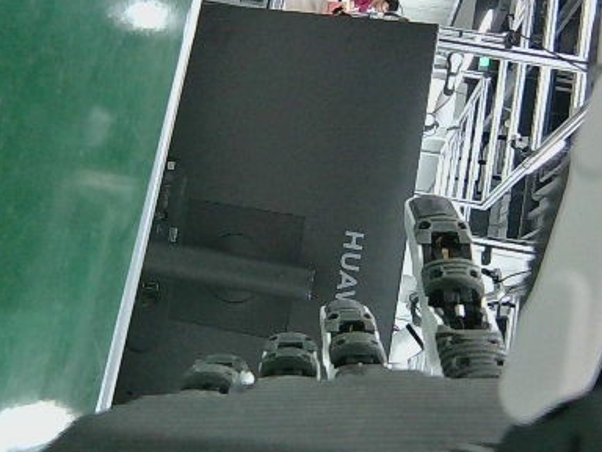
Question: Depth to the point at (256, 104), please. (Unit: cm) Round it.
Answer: About 73 centimeters.

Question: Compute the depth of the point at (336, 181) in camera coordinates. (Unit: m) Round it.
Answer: About 0.70 meters.

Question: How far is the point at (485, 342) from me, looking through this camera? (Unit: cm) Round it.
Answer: About 18 centimeters.

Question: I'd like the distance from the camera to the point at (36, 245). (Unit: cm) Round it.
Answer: About 18 centimeters.

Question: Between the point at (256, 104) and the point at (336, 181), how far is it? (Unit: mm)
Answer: About 114 millimeters.

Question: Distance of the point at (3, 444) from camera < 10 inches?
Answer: Yes.

